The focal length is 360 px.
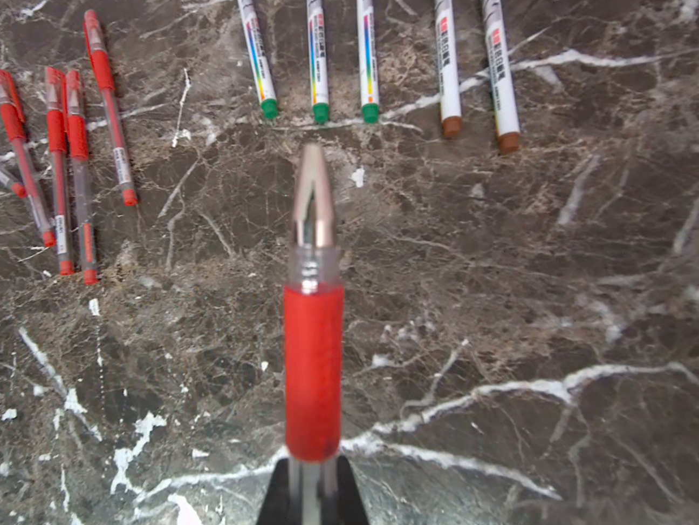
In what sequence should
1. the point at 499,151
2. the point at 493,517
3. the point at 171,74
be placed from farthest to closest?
the point at 171,74, the point at 499,151, the point at 493,517

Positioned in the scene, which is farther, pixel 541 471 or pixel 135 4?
pixel 135 4

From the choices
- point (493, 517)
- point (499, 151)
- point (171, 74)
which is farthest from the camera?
point (171, 74)

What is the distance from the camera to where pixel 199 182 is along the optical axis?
228mm

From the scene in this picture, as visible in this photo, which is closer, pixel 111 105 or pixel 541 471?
pixel 541 471

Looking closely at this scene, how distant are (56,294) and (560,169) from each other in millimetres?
321

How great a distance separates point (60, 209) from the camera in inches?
8.91

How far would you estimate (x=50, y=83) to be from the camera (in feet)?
0.781

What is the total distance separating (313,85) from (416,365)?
0.167 m

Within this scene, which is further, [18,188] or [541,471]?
[18,188]

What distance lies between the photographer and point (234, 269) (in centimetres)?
21.9

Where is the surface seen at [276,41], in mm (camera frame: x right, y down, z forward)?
(-50, -141, 236)

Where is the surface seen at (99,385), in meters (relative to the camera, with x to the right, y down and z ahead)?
(-0.159, 0.073, 0.216)

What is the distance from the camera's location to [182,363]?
8.45 inches

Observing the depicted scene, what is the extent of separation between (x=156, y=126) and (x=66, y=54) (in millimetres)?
105

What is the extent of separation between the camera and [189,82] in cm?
23.7

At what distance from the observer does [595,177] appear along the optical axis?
212 millimetres

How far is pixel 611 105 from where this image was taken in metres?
0.216

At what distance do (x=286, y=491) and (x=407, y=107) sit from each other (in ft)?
0.674

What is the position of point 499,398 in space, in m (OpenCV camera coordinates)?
(0.075, 0.065, 0.201)

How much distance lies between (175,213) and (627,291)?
0.259m

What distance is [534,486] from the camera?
196 millimetres

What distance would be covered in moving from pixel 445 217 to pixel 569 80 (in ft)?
0.334
